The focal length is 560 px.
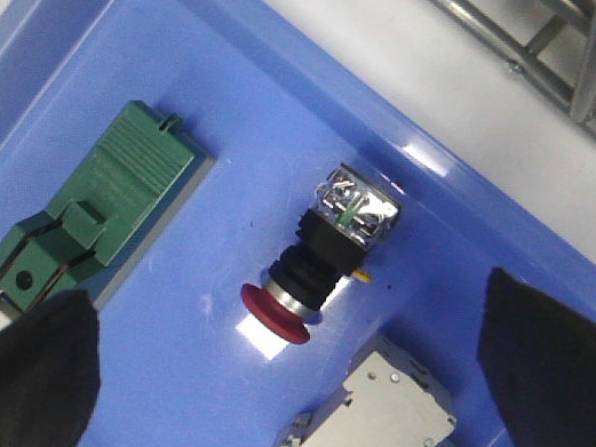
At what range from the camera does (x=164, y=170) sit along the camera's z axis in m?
0.26

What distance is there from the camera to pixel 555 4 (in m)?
0.18

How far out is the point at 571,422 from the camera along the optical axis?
8.0 centimetres

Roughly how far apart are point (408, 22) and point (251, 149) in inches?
3.89

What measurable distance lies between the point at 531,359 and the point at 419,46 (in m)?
0.21

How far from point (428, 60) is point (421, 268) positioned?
10.0cm

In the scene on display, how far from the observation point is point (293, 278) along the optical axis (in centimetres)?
23.9

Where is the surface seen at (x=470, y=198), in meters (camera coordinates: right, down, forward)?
(0.073, -0.011, 0.238)

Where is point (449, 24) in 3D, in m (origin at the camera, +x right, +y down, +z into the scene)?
(0.072, -0.095, 0.266)

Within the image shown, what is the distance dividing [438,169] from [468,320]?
0.243 ft

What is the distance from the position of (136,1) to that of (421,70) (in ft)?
0.50

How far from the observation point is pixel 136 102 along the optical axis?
0.26 m

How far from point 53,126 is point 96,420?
0.16 metres

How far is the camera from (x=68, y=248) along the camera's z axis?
0.26m

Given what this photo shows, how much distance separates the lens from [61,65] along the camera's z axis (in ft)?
0.97

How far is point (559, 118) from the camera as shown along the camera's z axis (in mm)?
259

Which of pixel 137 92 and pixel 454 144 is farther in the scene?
pixel 137 92

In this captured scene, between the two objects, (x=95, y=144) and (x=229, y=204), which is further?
(x=229, y=204)

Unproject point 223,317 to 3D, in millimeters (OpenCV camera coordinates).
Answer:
(-38, 47, 287)

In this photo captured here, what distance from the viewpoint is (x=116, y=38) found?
29.1cm
